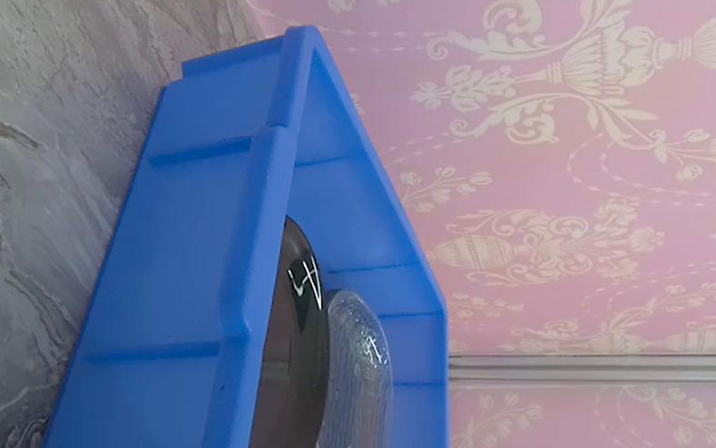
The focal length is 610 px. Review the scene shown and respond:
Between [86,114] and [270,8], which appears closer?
[86,114]

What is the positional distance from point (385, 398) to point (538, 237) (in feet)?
0.964

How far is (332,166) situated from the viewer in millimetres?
410

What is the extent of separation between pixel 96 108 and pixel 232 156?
74 mm

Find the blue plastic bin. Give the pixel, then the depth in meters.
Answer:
(238, 265), 0.242 meters

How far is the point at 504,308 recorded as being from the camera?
901 mm

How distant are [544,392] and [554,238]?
371 mm

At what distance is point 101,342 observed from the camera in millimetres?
271

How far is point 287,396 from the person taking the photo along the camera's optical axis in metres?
0.386

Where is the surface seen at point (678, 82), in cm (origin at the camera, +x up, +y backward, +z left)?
(11.8, -52.7, -27.9)

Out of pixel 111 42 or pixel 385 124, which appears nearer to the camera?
pixel 111 42

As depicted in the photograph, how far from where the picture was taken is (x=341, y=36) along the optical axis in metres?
0.519

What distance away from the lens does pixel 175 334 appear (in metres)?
0.253

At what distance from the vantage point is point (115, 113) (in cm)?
31.2

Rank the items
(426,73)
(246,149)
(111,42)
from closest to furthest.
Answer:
(246,149) < (111,42) < (426,73)

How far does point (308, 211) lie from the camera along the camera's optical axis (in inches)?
18.18

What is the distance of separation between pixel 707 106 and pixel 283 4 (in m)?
0.388

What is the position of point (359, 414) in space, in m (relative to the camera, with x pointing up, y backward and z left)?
(-0.147, -0.544, -0.001)
